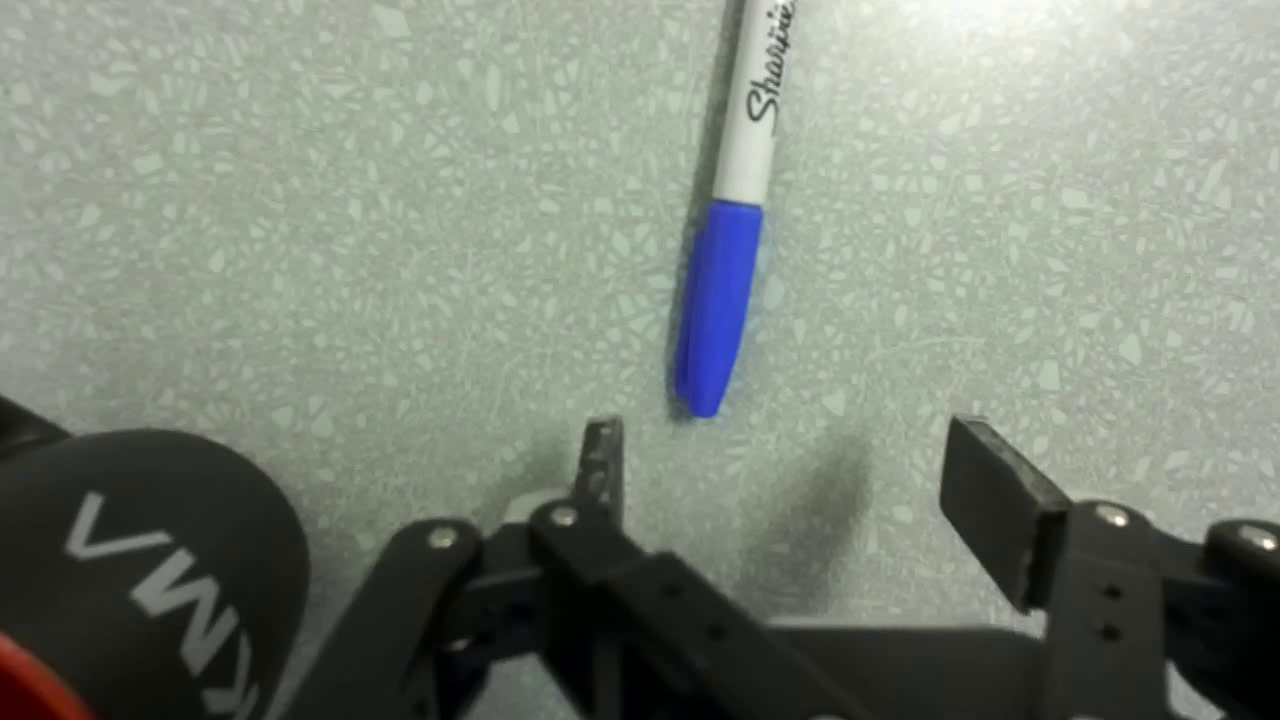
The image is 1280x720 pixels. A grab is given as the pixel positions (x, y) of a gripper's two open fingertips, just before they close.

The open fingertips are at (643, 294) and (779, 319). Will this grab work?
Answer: Yes

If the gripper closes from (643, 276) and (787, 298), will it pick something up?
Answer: Yes

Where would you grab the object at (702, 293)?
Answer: [[640, 267], [792, 292]]

